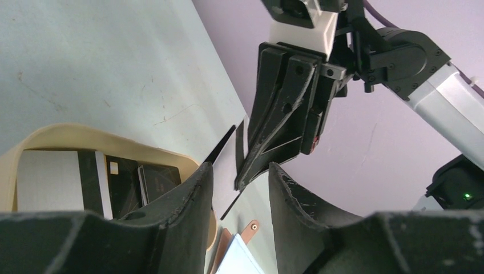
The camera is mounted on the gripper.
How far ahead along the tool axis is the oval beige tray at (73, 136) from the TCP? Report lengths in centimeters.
About 3.1cm.

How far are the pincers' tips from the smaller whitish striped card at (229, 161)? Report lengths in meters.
About 0.048m.

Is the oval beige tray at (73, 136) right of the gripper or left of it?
Left.

